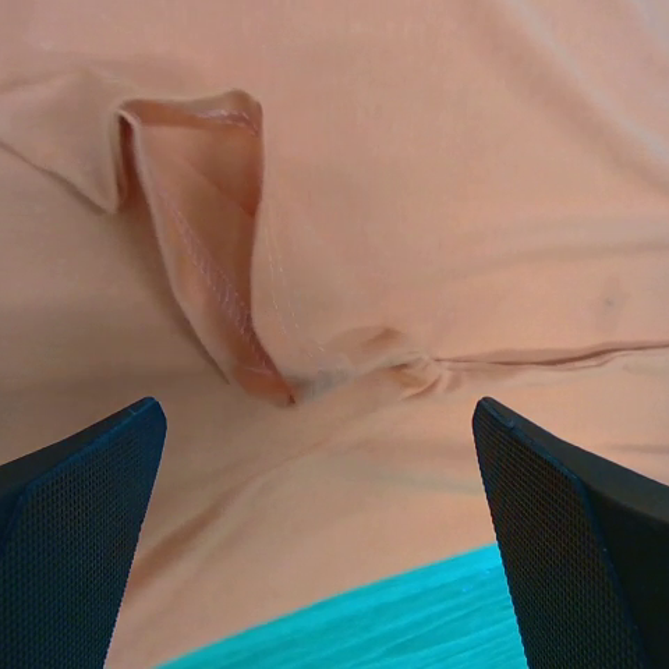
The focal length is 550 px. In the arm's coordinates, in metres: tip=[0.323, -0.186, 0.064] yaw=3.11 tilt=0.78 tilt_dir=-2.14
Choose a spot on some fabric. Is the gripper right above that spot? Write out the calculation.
Fabric: pixel (317, 223)
Spot straight below the gripper: (256, 365)
Gap right in the picture ≈ 0.022 m
Gap up in the picture ≈ 0.049 m
Picture right, in the arm's axes = (cos(yaw), sin(yaw)) = (cos(3.11), sin(3.11)) = (-1.000, 0.032)
Picture up, in the arm's axes = (-sin(yaw), cos(yaw)) = (-0.032, -1.000)
Move = gap right · picture right + gap up · picture up = 0.022 · (-1.000, 0.032) + 0.049 · (-0.032, -1.000) = (-0.024, -0.048) m
Goal = tip + move = (0.323, -0.186) + (-0.024, -0.048) = (0.299, -0.234) m
Distance to move = √((-0.024)² + (-0.048)²) = 0.054 m
Lined up (within 0.02 m)? 0.054 ≥ 0.02, so no
